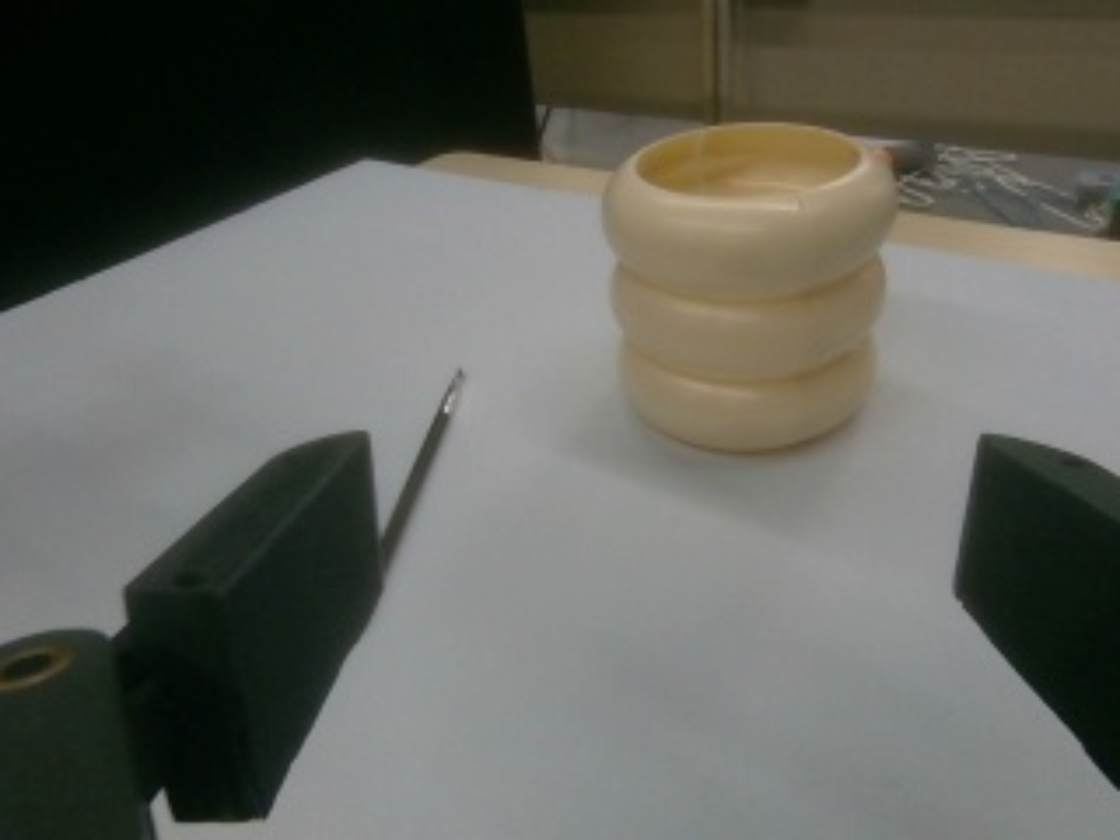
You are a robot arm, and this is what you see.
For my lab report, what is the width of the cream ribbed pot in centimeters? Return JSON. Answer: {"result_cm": 9.7}
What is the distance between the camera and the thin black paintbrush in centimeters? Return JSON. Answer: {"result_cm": 30.8}
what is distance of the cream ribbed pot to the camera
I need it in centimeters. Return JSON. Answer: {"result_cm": 24.3}
